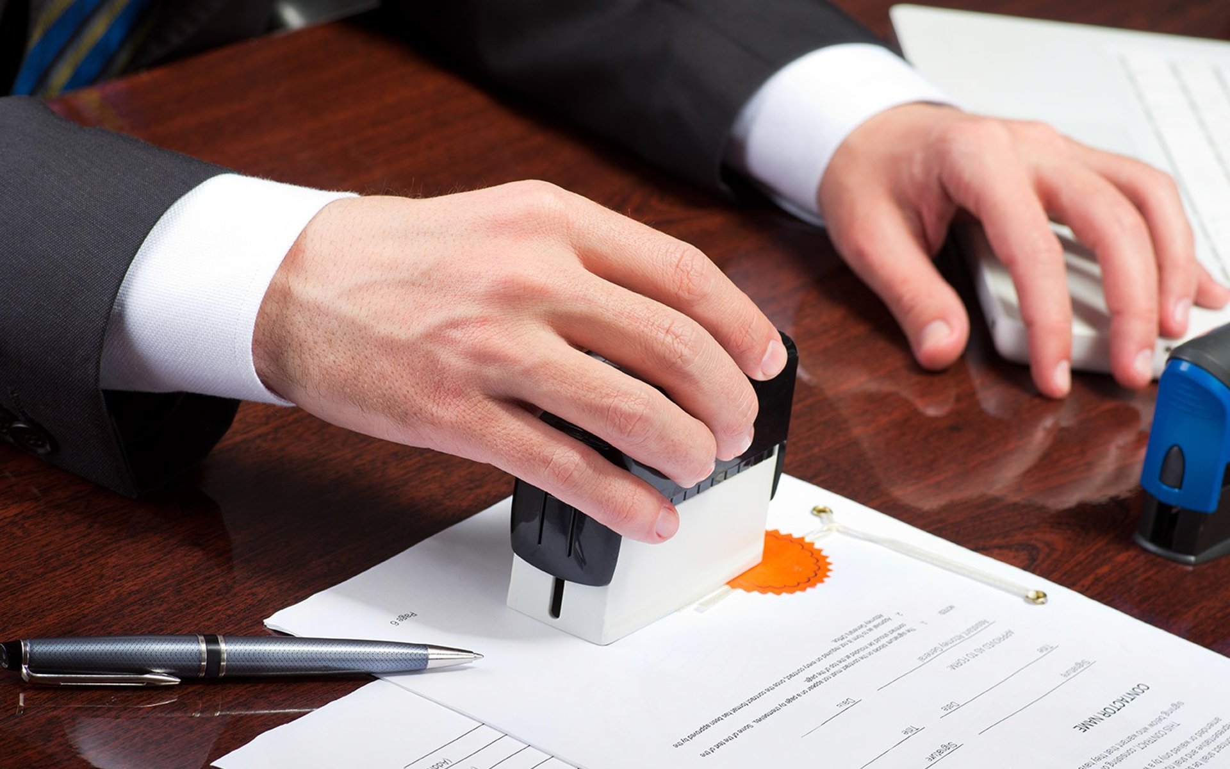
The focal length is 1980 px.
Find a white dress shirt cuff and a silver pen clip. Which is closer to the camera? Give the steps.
White dress shirt cuff: pixel (204, 289), depth ≈ 54.6 cm
Silver pen clip: pixel (91, 677), depth ≈ 48.4 cm
Depths: 48.4 < 54.6
Closer to the camera: silver pen clip
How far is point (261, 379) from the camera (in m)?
0.551
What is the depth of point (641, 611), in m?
0.517
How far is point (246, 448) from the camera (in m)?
0.583
